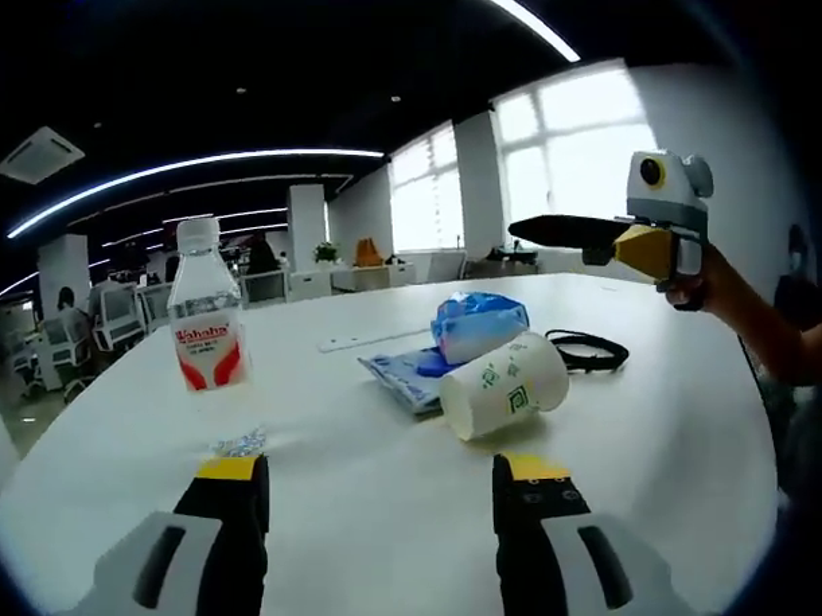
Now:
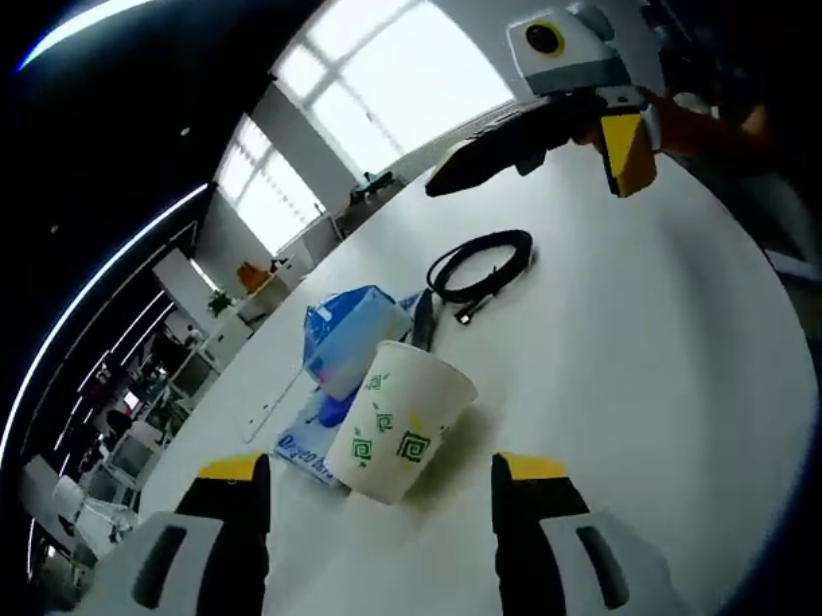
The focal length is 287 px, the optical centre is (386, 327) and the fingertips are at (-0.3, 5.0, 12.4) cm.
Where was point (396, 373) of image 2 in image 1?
[531, 350]
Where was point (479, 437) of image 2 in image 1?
[535, 436]
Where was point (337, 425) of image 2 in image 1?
[429, 377]
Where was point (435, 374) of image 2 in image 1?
[555, 367]
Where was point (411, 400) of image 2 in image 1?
[532, 371]
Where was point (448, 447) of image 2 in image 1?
[515, 431]
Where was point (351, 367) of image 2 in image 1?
[471, 346]
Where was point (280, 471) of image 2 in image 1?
[365, 379]
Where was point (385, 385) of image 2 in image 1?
[522, 351]
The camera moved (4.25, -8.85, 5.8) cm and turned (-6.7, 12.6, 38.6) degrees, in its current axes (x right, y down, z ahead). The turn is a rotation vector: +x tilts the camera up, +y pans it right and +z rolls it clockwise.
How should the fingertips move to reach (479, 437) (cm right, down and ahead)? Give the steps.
Match in image 1: (535, 436)
Lens distortion: too large to triangulate
Estimated depth ≈ 16.5 cm
Right of the camera ≈ 5.9 cm
Down from the camera ≈ 7.0 cm
Offset = (right, down, depth) - fingertips = (5.9, 7.0, 16.5) - (-0.3, 5.0, 12.4) = (6.2, 2.0, 4.1) cm
Between the fingers? no
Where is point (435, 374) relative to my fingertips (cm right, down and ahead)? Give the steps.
Match in image 1: (555, 367)
Lens distortion: too large to triangulate
Estimated depth ≈ 14.9 cm
Right of the camera = (x - centre x) · depth / focal length = (435 - 386) · 14.9 / 287 = 2.5 cm
Down from the camera = (y - centre y) · depth / focal length = (374 - 327) · 14.9 / 287 = 2.4 cm
Offset = (right, down, depth) - fingertips = (2.5, 2.4, 14.9) - (-0.3, 5.0, 12.4) = (2.8, -2.6, 2.5) cm
Between the fingers? no
